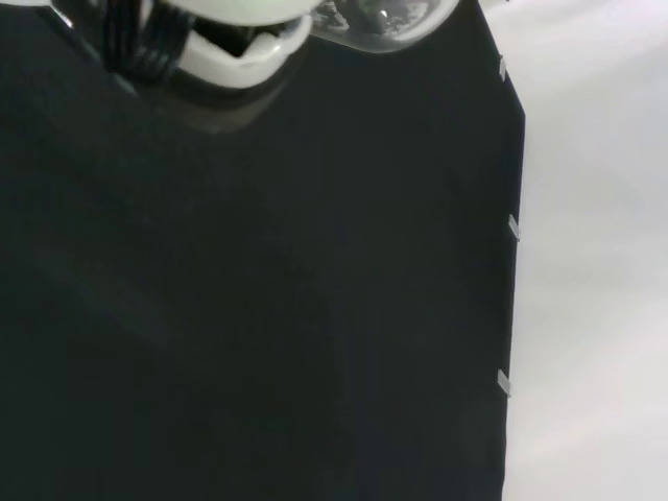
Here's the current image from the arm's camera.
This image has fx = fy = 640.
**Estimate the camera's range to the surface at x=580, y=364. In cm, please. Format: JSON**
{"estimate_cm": 79.8}

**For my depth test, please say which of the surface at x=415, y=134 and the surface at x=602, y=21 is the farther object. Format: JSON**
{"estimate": "surface at x=602, y=21"}

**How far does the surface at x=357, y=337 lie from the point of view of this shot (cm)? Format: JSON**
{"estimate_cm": 53.4}

